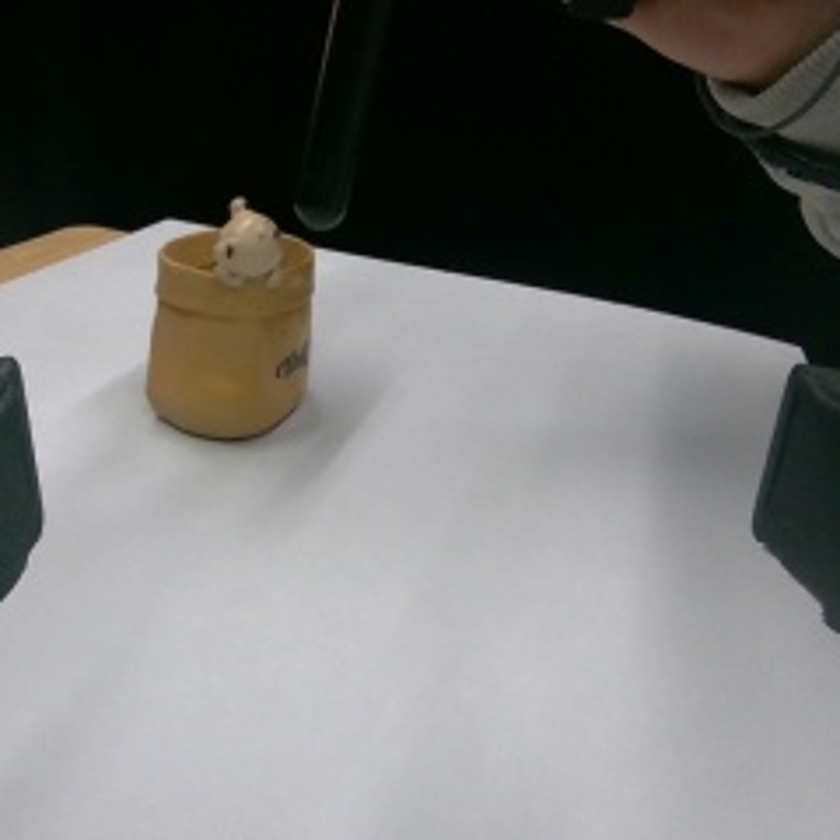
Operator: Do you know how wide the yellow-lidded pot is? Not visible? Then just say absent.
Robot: absent
Operator: The pot width? Not visible? Then just say absent.
Robot: roughly 69 millimetres
